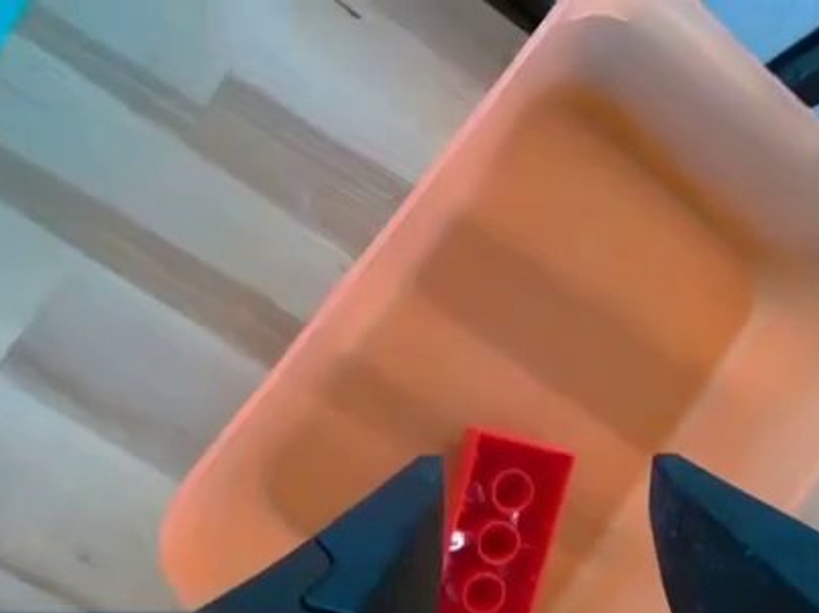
Q1. Right or left: which way to slide the gripper toward the orange bin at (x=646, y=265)?
1: left 2: right
A1. 2

Q2. How far should I advance the hand so its fingertips are level with the red block?
1: 3.4 cm 2: 5.0 cm 3: 7.5 cm
A2. 3

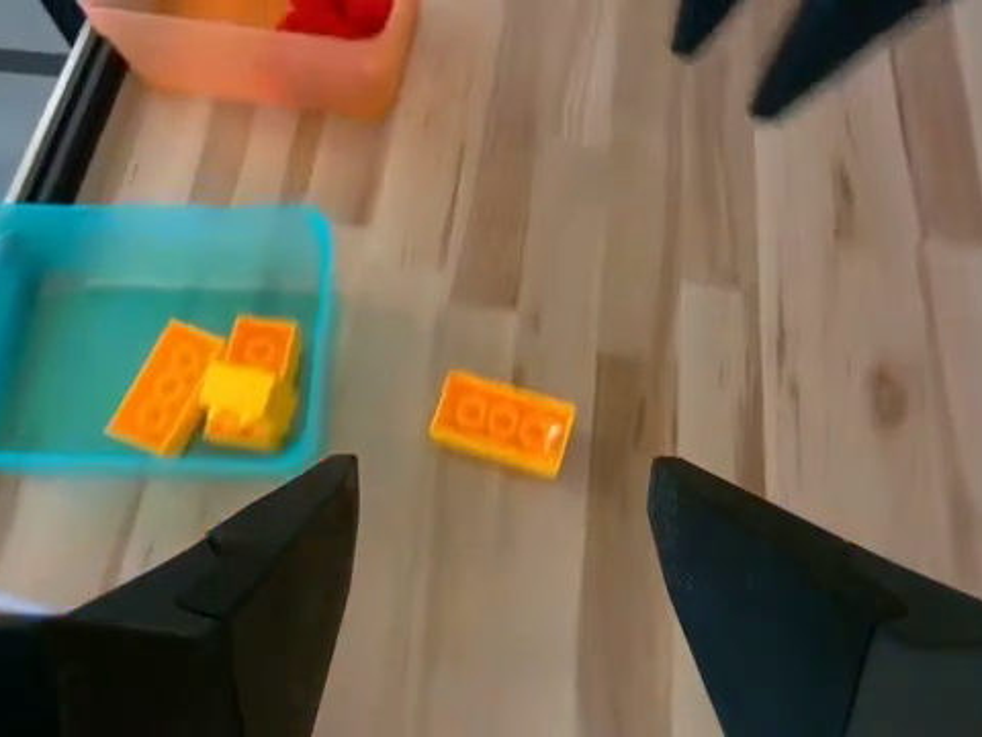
Q3. How far should I advance the hand so its fingertips are level with the block?
1: 20.1 cm 2: 41.2 cm 3: 84.7 cm
A3. 1

